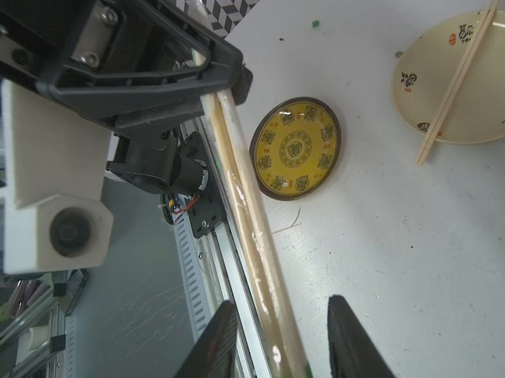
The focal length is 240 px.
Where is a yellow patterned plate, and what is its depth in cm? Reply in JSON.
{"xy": [296, 144], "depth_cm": 37.0}
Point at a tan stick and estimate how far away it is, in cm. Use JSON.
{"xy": [489, 12], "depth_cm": 29.0}
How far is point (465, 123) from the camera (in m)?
0.277
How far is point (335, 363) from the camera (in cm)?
7.9
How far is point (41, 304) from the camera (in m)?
0.604
